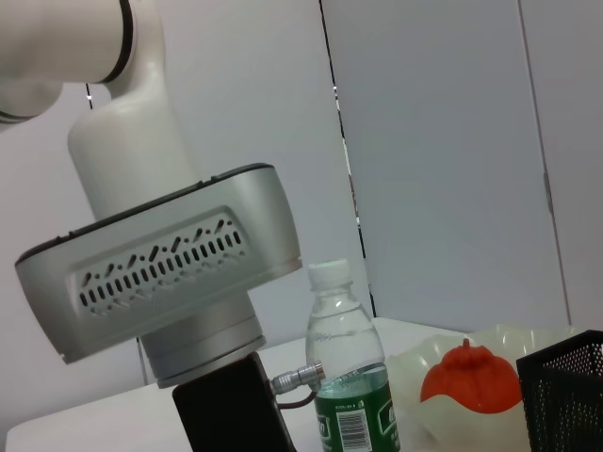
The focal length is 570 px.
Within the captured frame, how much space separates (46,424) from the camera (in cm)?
74.1

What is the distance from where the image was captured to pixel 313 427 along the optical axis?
0.579 m

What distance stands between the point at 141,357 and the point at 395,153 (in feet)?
1.649

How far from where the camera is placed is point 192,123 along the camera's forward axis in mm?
905

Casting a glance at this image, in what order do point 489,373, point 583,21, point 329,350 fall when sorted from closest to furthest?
point 329,350
point 489,373
point 583,21

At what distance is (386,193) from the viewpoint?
927mm

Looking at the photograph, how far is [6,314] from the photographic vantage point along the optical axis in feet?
2.565

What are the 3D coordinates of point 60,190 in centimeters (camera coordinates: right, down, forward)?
(-35.5, -5.3, 82.7)

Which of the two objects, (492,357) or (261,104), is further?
(261,104)

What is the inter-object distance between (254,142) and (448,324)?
42.2 cm

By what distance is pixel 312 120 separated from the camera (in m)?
0.985

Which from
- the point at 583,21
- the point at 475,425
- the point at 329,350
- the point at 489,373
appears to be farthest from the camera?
the point at 583,21

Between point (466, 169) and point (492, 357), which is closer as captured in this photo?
point (492, 357)

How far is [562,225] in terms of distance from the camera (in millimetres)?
644

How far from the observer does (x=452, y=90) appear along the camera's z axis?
0.754 m

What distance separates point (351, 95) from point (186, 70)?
273 millimetres

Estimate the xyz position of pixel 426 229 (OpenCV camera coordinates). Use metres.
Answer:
(0.177, 0.003, 0.853)

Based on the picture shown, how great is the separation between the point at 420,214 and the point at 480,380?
40.1 centimetres

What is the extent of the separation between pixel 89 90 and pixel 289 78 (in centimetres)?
32.0

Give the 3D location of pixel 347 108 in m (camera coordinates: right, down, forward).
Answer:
(0.068, -0.204, 0.981)

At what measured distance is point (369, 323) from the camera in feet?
1.284

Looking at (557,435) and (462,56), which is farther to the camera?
(462,56)

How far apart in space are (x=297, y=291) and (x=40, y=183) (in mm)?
427
